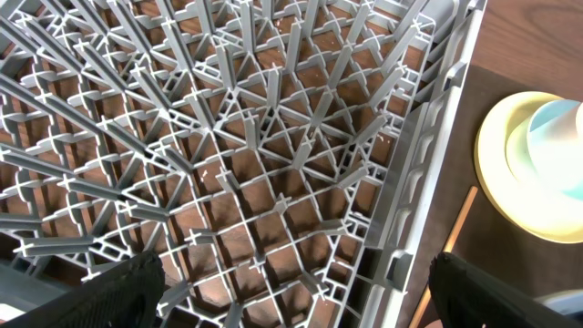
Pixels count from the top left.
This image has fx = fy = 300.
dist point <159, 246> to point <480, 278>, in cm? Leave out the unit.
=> 30.2
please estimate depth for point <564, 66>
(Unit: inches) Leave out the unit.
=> 16.4
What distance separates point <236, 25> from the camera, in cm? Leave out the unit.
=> 36.2
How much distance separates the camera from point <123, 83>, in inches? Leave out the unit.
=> 12.8
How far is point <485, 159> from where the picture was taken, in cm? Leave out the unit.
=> 35.4
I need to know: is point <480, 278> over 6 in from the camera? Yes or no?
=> no
